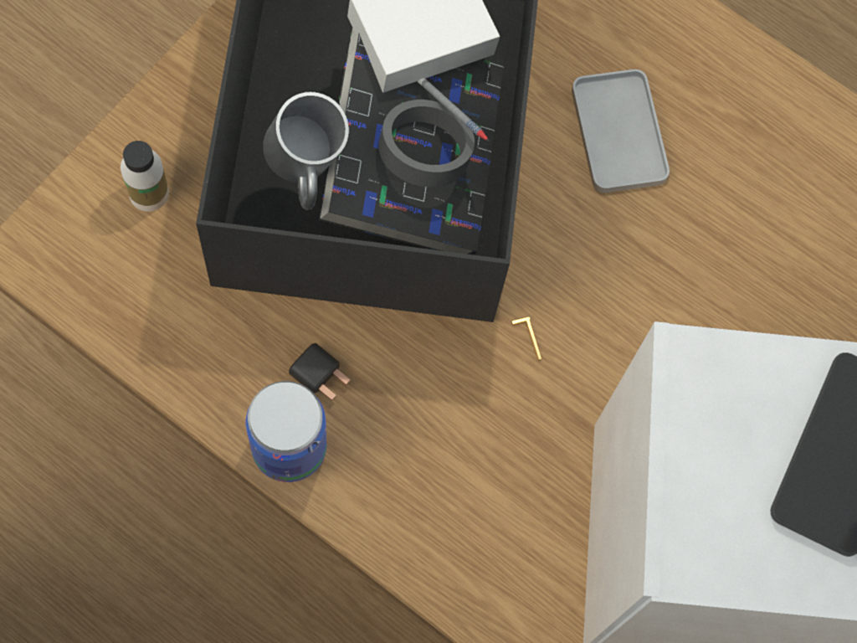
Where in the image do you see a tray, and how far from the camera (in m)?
(619, 131), 1.711 m

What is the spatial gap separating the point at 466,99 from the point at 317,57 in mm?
204

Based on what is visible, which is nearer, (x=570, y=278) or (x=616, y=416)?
(x=616, y=416)

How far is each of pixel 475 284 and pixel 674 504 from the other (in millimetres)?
375

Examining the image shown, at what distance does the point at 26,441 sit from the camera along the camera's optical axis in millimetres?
2212

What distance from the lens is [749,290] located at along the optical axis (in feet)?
5.447

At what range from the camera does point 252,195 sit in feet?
5.456

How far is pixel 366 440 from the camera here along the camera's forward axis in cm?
158.4

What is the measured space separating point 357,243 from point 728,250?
440 mm

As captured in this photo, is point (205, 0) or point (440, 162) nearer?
point (440, 162)

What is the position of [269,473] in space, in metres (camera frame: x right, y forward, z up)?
(-0.158, 1.541, -0.151)

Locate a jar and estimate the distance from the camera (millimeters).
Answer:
[286,431], 1463 millimeters

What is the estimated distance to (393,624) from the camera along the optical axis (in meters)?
2.155

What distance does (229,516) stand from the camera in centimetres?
219.2

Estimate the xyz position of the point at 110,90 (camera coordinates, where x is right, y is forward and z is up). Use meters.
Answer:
(-0.493, 2.400, 0.358)

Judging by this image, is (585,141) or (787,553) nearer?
(787,553)

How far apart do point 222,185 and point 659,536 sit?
0.614 metres

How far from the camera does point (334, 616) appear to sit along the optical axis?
2.154m

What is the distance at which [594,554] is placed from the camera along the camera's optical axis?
1.510 m
